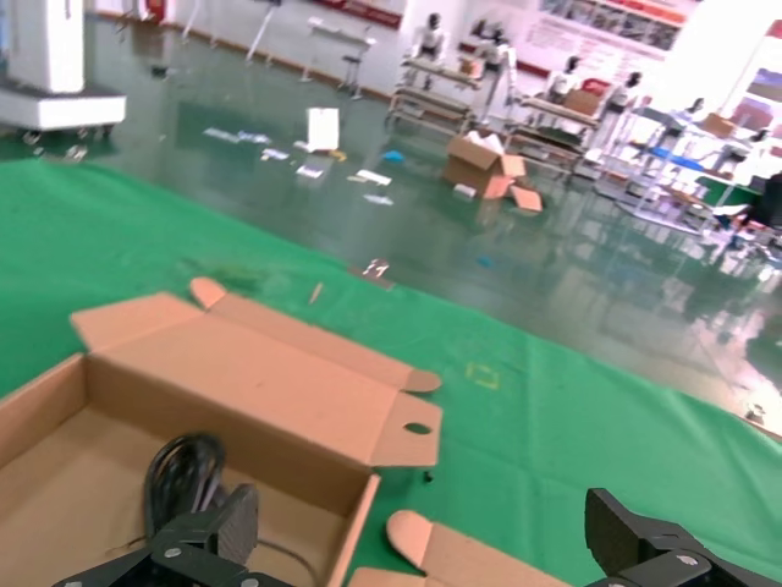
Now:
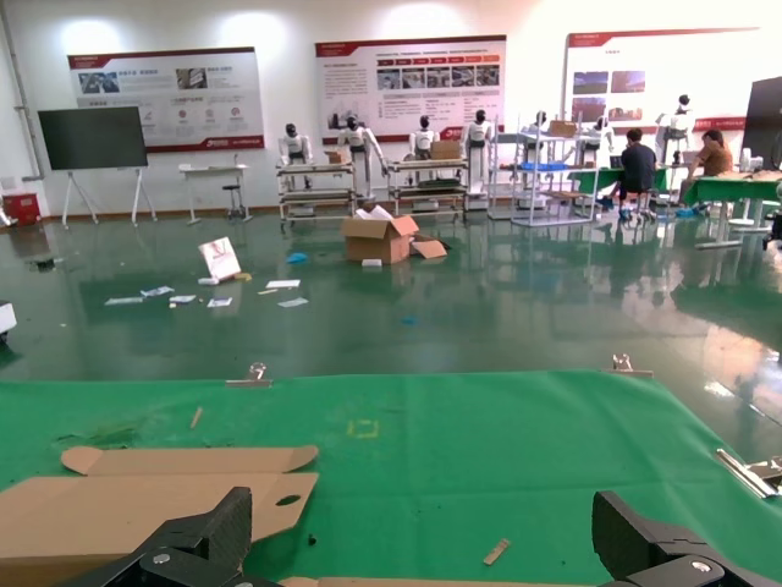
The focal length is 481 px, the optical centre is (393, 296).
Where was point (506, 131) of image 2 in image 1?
[652, 106]
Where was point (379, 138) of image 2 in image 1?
[518, 64]
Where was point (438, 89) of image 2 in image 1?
[601, 33]
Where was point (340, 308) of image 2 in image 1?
[418, 223]
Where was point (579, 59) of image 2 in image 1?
[771, 54]
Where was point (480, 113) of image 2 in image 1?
[636, 75]
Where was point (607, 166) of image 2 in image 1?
[744, 185]
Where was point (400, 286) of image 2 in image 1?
[481, 224]
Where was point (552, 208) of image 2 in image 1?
[663, 205]
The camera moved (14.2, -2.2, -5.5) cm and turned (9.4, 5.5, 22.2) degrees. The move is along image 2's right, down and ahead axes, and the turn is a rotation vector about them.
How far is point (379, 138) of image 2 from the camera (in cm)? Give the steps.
In image 1: (518, 64)
Lens distortion: small
Corrected for the turn = (518, 64) rotated by (-9.4, -5.5, -22.2) degrees = (390, 137)
Disparity in x = 390 - 379 = 11 px
Pixels from centre = 390 - 393 = -3 px
Depth = (focal length × move right - pixels from centre × move ahead) / disparity = (481 × 14.2 - (-3) × (-5.5)) / 11 = (6830.2 - 16.5) / 11 = 6813.7 / 11 = 619.4 cm
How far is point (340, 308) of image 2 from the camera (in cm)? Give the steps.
In image 1: (418, 223)
Lens distortion: small
Corrected for the turn = (418, 223) rotated by (-9.4, -5.5, -22.2) degrees = (359, 305)
Disparity in x = 359 - 340 = 19 px
Pixels from centre = 359 - 393 = -34 px
Depth = (focal length × move right - pixels from centre × move ahead) / disparity = (481 × 14.2 - (-34) × (-5.5)) / 19 = (6830.2 - 187) / 19 = 6643.2 / 19 = 349.6 cm
